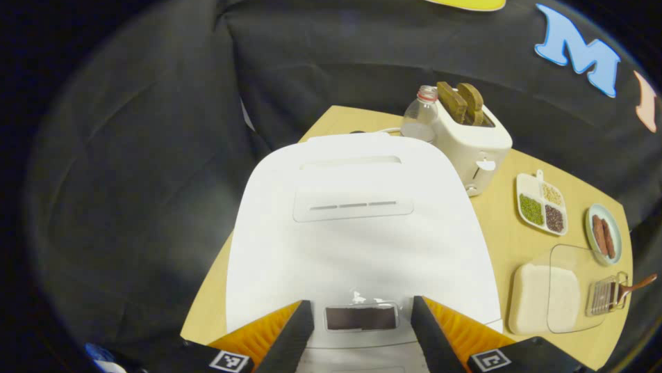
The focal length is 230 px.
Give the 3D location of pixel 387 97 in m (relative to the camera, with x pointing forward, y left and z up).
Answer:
(0.635, -0.169, 0.326)

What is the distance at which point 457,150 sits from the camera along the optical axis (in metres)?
0.338

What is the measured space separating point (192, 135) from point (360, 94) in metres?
0.575

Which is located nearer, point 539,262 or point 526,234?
point 539,262

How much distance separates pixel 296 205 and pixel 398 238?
10.9 cm

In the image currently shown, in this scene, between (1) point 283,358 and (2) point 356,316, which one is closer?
(1) point 283,358

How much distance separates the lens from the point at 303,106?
2.501 feet

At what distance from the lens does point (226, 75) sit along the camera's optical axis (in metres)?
0.641

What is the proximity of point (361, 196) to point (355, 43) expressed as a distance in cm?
57.4

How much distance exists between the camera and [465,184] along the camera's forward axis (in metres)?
0.394

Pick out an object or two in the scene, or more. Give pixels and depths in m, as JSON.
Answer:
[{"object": "shut rice cooker", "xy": [360, 236], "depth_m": 0.196}, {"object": "toaster", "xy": [472, 142], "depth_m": 0.312}]

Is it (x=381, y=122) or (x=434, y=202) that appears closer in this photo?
(x=434, y=202)

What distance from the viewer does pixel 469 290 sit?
0.143 metres

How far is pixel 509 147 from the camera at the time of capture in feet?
0.970

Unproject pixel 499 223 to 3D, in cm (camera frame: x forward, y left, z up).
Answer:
(36.6, -35.5, -7.9)

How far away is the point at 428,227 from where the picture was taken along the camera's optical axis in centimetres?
19.3

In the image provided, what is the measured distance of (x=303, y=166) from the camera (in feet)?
0.898

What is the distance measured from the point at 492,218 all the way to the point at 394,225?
33.3 cm
